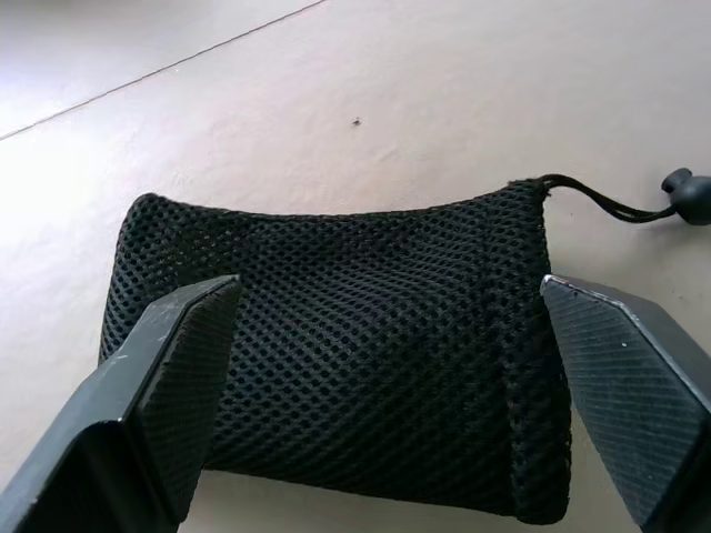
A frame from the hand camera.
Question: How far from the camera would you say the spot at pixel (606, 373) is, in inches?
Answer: I'd say 3.0 inches.

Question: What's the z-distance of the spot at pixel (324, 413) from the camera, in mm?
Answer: Approximately 108 millimeters.

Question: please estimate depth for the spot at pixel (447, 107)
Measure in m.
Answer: Maybe 0.164 meters.

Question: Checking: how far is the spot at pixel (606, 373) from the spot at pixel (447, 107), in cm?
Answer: Somewhere around 11.9 centimeters.

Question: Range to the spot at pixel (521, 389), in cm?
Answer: The spot at pixel (521, 389) sits about 9.8 centimeters away.

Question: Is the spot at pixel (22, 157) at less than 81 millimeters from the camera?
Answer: no

